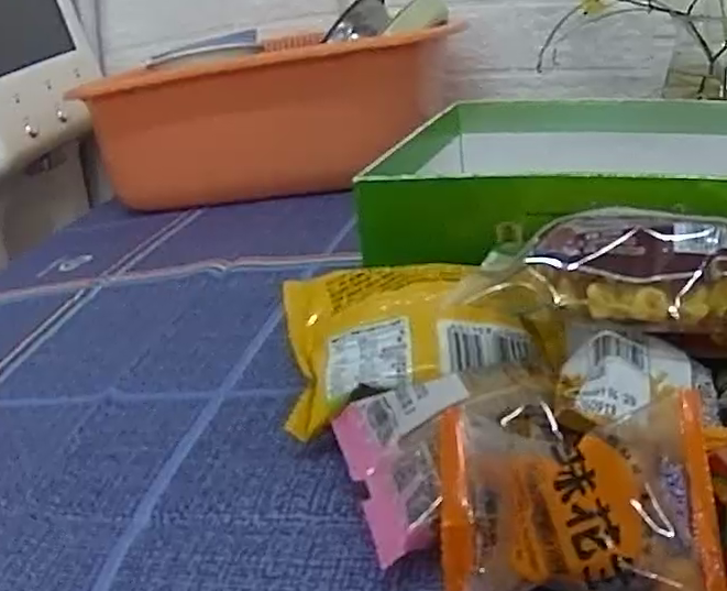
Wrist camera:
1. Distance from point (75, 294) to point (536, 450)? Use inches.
15.8in.
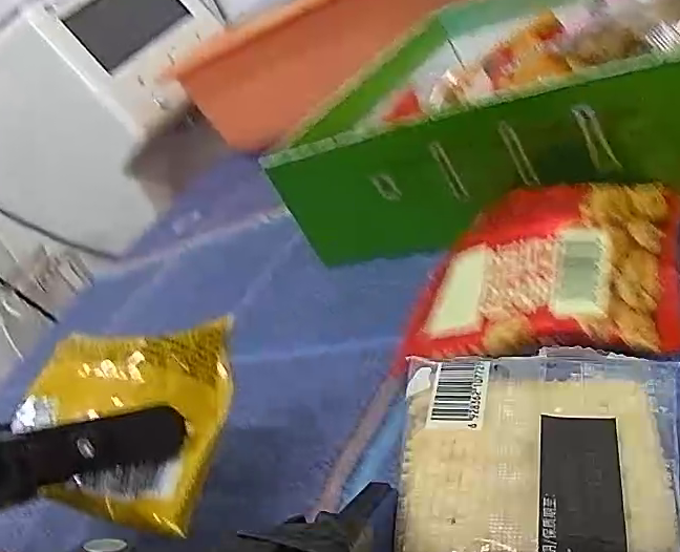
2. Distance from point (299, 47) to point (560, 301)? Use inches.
17.2in.
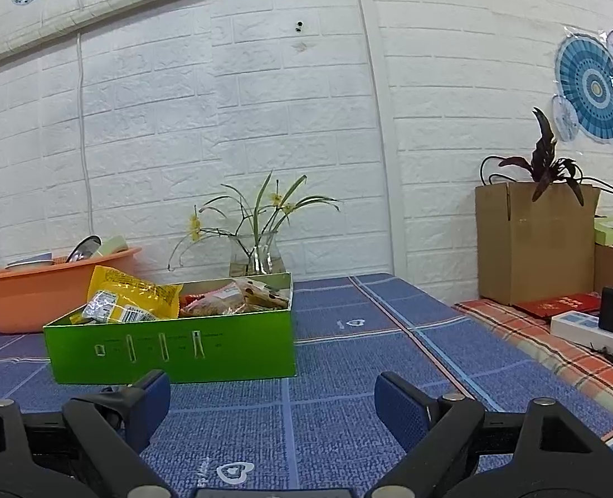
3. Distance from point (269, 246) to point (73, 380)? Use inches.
18.0in.
